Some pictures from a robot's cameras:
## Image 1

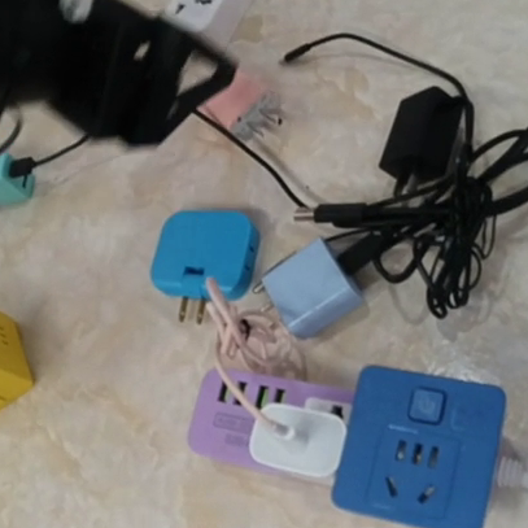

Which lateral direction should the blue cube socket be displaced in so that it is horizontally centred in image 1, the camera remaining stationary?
Left.

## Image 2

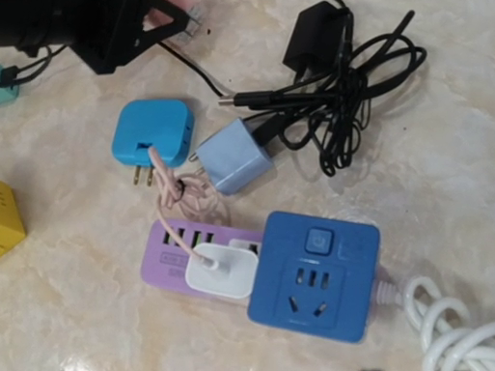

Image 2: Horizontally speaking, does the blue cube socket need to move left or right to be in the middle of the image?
Right.

